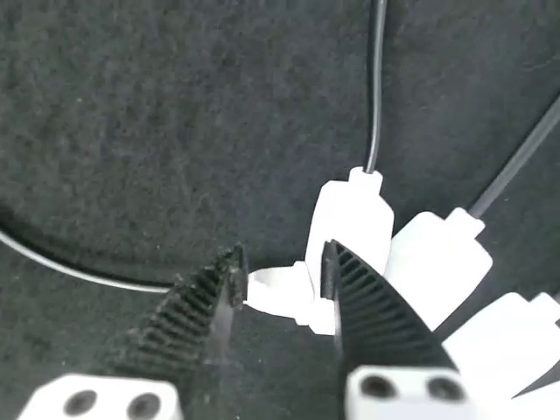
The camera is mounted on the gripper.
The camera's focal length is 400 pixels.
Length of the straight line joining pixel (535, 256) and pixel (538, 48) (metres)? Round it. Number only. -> 0.08
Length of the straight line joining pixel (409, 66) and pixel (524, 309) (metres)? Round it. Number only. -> 0.12
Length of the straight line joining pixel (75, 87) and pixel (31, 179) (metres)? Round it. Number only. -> 0.04
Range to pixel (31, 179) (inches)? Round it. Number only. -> 6
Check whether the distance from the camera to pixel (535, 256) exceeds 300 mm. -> No
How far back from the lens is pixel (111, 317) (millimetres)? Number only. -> 165
